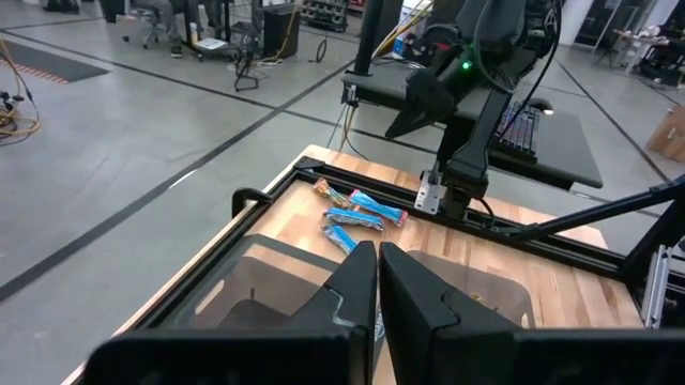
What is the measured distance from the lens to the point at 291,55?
4.789 metres

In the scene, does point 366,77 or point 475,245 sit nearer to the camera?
point 475,245

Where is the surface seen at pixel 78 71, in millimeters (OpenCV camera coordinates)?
(-2593, -1212, 3332)

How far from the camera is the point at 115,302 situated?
142.7 centimetres

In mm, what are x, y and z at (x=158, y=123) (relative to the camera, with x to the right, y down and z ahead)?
(-1480, -573, 2734)

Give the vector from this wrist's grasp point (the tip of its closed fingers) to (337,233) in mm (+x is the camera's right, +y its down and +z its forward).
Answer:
(-25, 54, 555)

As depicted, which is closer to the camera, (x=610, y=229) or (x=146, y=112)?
(x=610, y=229)

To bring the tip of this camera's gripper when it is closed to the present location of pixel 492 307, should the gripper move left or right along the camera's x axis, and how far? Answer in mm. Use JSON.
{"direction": "right", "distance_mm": 227}

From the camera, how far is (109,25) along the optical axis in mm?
4778

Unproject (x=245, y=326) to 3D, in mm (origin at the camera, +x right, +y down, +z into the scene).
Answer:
(-142, 187, 492)

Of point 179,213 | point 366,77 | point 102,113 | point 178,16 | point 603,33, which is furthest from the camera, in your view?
point 603,33

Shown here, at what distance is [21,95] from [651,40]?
773.3cm

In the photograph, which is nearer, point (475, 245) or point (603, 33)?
point (475, 245)

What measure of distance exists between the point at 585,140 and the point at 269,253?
107.1 cm

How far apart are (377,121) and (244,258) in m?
2.993

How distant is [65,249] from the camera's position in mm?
1614

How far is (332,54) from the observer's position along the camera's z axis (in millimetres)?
5083

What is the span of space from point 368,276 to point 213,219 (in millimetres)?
1979

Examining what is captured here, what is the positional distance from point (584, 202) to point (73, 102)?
4095mm

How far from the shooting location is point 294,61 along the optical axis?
4617mm

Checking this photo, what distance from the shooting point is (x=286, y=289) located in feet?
1.811

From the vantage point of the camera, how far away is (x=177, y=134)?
8.643 ft

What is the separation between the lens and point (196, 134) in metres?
2.674

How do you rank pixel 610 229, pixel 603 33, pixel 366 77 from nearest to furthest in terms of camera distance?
1. pixel 366 77
2. pixel 610 229
3. pixel 603 33

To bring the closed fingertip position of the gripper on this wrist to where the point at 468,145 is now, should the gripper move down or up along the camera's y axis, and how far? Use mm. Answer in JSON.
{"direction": "up", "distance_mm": 118}

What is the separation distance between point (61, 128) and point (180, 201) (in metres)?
1.287

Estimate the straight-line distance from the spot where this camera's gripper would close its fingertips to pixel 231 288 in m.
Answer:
0.437
